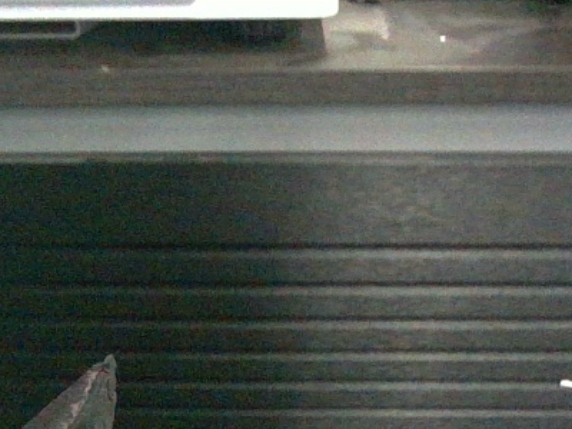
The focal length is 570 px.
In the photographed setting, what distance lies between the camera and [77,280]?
293mm

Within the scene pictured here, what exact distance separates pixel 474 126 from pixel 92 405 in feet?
0.725

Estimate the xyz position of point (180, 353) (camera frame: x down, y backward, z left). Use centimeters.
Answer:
(7.9, -32.0, 5.9)

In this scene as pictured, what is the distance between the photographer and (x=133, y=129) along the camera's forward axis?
0.859ft

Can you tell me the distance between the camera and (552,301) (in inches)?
11.68

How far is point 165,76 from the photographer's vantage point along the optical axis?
0.252 metres

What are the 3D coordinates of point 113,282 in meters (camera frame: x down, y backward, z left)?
(0.035, -0.294, 0.088)

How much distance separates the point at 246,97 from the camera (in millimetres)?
256

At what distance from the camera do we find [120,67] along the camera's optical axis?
0.843ft

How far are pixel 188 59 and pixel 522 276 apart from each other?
19.7 cm

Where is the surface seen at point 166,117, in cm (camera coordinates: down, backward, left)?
(-4.3, -26.0, 5.3)

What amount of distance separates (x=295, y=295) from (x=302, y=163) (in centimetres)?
7.1

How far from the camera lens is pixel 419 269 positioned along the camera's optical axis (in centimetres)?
28.8

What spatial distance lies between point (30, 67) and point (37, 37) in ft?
0.147

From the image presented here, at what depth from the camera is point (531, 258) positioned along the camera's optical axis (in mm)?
286

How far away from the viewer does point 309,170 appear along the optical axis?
26.5 centimetres

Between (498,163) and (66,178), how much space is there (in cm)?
20.1

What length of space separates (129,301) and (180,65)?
124 millimetres
